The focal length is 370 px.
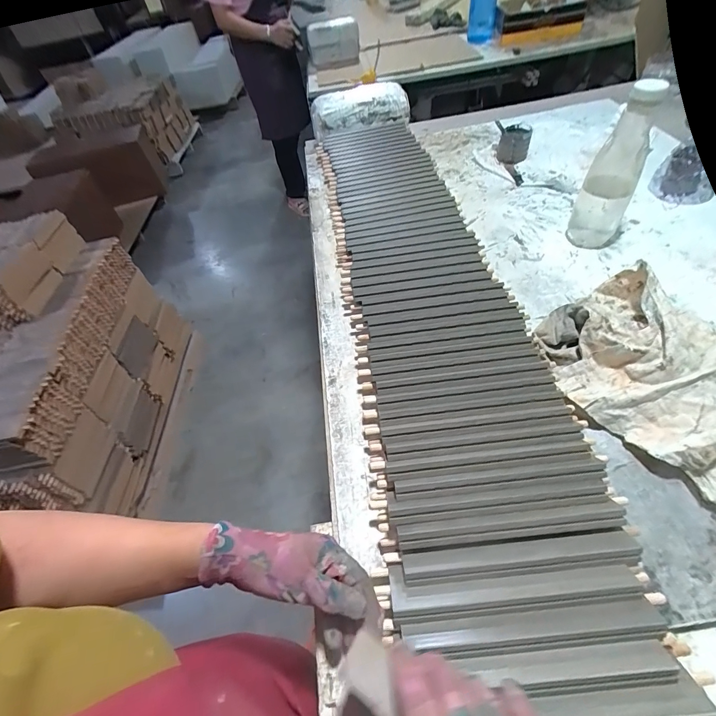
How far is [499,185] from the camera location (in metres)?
0.753

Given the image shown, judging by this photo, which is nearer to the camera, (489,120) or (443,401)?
(443,401)

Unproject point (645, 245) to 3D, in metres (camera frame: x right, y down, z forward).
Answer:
(0.471, -0.184, 0.600)

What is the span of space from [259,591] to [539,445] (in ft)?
0.960

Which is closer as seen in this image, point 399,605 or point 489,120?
point 399,605

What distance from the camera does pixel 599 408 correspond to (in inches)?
16.30

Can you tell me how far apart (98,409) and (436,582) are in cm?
133.8

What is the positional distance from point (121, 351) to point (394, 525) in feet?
5.017

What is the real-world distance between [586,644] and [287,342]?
1857mm

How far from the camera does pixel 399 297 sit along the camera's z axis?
20.64 inches

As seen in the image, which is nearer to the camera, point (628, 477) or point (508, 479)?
point (508, 479)

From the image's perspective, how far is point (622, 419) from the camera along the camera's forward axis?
41.3 centimetres

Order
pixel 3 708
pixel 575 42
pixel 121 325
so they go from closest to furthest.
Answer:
pixel 3 708
pixel 575 42
pixel 121 325

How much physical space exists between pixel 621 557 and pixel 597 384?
0.199 meters

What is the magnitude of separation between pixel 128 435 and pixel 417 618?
1362mm

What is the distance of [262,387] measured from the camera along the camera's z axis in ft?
5.978

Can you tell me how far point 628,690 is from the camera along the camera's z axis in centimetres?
26.5

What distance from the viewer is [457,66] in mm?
1145

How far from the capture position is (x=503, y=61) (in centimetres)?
116.5

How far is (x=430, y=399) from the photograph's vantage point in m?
0.418

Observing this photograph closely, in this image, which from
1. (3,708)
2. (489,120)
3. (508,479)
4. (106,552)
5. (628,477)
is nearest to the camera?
(3,708)

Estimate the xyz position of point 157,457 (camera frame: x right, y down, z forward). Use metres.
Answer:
(-0.885, 0.439, 1.612)

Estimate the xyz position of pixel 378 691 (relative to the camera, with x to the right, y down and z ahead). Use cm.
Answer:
(1.4, 22.7, 25.0)
